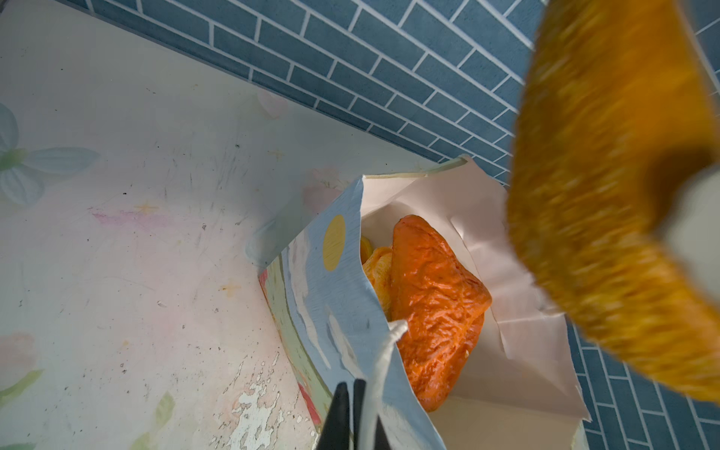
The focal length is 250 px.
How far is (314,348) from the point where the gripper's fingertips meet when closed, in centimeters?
10.0

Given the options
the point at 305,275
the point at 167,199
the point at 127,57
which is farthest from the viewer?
the point at 127,57

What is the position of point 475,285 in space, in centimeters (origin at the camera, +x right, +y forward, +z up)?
(9.2, 18.7, -2.9)

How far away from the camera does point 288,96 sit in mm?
477

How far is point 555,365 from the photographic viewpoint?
0.173 meters

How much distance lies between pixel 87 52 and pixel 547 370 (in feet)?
1.995

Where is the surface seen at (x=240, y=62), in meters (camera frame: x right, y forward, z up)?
(-0.189, 0.429, 0.290)

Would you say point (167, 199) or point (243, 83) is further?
point (243, 83)

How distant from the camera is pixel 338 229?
0.133 metres

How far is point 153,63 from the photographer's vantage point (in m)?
0.373

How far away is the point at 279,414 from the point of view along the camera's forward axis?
1.058ft

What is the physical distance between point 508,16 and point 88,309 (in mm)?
636

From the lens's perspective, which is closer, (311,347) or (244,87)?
(311,347)

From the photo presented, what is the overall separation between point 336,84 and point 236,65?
0.171 m

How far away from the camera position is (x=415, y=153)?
587 mm

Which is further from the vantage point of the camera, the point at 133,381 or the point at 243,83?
the point at 243,83

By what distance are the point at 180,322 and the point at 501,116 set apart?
2.151ft

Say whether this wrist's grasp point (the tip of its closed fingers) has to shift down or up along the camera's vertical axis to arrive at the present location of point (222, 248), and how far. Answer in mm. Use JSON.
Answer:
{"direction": "up", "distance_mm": 46}

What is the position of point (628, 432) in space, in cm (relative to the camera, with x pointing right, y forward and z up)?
(65.4, 59.1, -40.9)

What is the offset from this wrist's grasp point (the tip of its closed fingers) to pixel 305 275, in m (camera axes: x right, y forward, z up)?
(-0.031, 0.081, 0.031)

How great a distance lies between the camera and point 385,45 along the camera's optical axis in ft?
1.324

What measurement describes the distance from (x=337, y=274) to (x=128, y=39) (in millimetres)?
487

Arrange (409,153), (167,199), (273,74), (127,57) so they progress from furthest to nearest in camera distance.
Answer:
(409,153), (273,74), (127,57), (167,199)

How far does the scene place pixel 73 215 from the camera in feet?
0.933

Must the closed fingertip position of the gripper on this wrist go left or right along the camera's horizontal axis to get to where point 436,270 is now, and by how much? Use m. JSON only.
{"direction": "right", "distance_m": 0.061}

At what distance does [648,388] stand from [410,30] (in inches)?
34.10

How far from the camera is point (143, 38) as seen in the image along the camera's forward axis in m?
0.375
